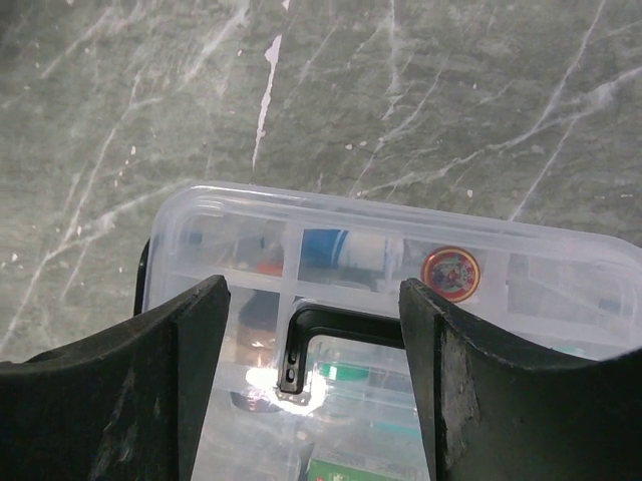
Prompt: Give me the depth of pixel (89, 433). I need it in meters.
Response: About 0.064 meters.

Prompt: Give me the depth of pixel (621, 146). I need it in meters.
Response: Somewhere near 0.266 meters.

Prompt: What's the distance to pixel (37, 124) from the camera position? I need it in meters.
Response: It's 0.325 meters away.

Prompt: Please identify which of pixel (68, 218) and pixel (441, 49) is nearest the camera.
Response: Should be pixel (441, 49).

Prompt: What depth would a depth sensor at the camera report for pixel (380, 197)? I need it in meters.
Response: Maybe 0.290 meters.

